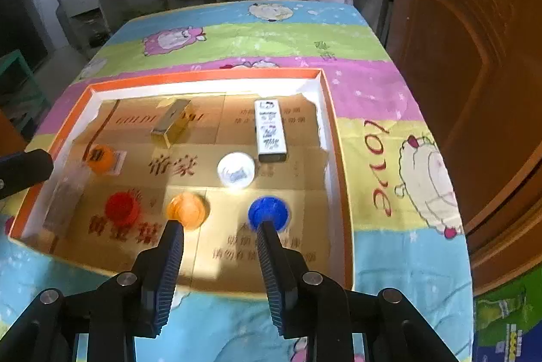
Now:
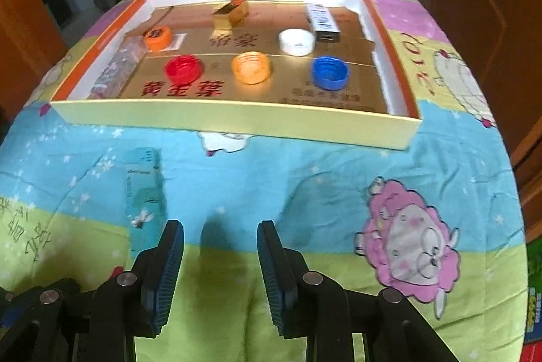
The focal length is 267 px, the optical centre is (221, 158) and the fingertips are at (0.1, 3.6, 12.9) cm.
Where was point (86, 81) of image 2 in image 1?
[37, 215]
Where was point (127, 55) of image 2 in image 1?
[71, 187]
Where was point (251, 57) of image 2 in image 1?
[187, 198]
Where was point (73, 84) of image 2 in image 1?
[26, 217]
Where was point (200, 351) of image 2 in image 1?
out of view
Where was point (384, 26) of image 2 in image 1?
[338, 128]
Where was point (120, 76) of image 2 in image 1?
[66, 211]
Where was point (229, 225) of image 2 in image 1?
out of view
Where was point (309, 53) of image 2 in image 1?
[250, 183]
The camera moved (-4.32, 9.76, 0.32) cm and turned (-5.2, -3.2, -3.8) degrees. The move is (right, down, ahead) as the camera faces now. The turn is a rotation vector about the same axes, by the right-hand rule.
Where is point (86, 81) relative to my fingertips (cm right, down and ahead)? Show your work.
Same point in image 1: (37, 215)
Lens distortion: too large to triangulate
Depth ≈ 24.6 cm
Right of the camera ≈ -14.2 cm
Down from the camera ≈ -8.1 cm
From the fingertips = (right, down, depth) − fingertips = (-14.2, -8.1, 24.6) − (0.1, 3.6, 12.9) = (-14.3, -11.7, 11.7) cm
Is that point where the fingertips would close? no
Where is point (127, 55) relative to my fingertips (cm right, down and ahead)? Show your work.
Same point in image 1: (71, 187)
Lens distortion: too large to triangulate
Depth ≈ 23.5 cm
Right of the camera ≈ -9.2 cm
Down from the camera ≈ -10.0 cm
From the fingertips = (right, down, depth) − fingertips = (-9.2, -10.0, 23.5) − (0.1, 3.6, 12.9) = (-9.3, -13.6, 10.6) cm
Is that point where the fingertips would close? no
